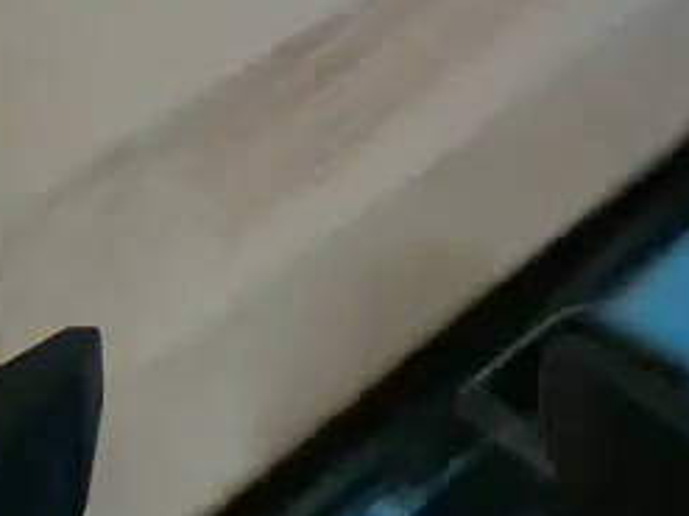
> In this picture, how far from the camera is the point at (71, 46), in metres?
0.172m
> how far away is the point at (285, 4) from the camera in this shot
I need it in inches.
7.8in
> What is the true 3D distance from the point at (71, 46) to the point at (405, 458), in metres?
0.141m
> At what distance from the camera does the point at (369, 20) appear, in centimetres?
21.3cm
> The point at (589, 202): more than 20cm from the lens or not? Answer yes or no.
yes
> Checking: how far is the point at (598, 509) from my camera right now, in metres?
0.097m
